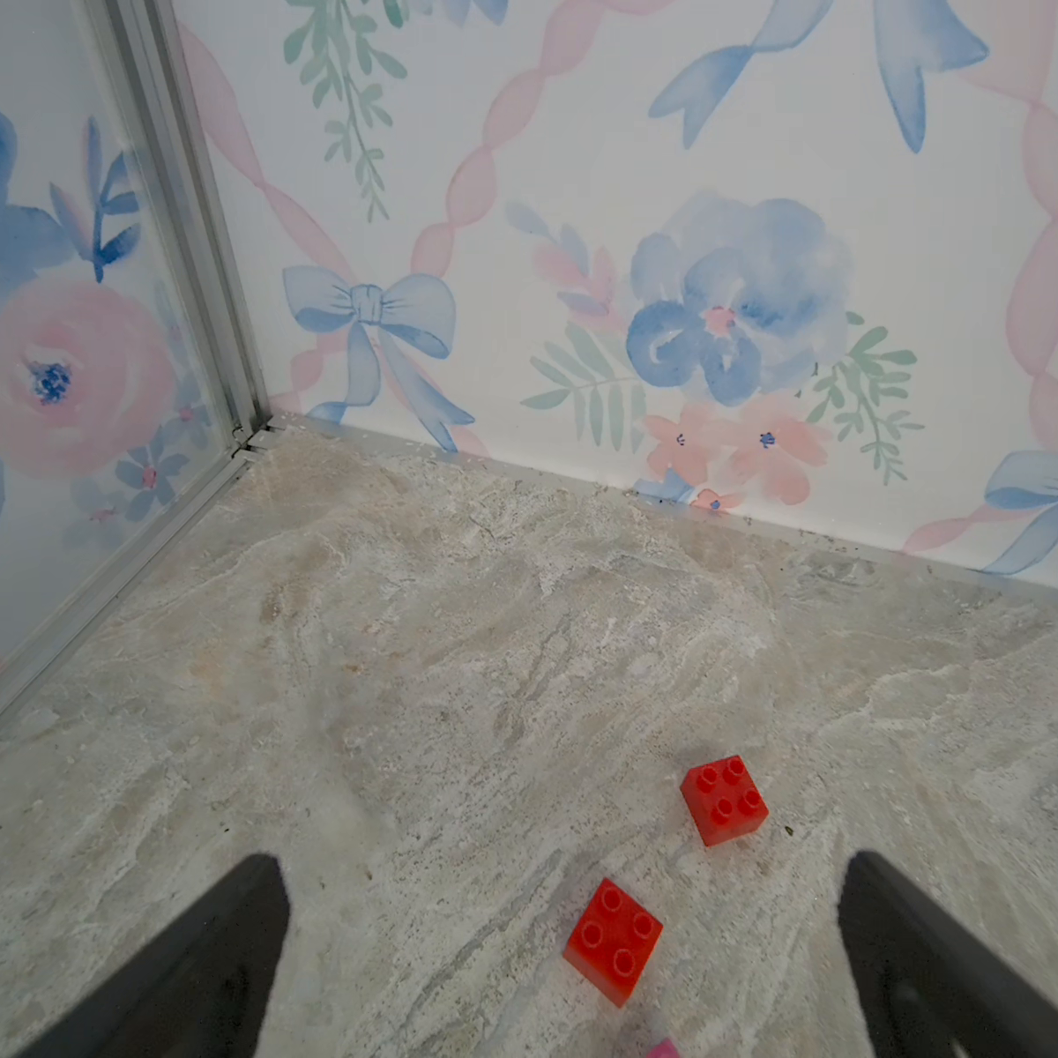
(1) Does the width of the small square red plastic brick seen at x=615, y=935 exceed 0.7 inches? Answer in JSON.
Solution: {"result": true}
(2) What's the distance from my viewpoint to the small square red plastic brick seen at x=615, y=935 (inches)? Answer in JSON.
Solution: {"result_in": 10.1}
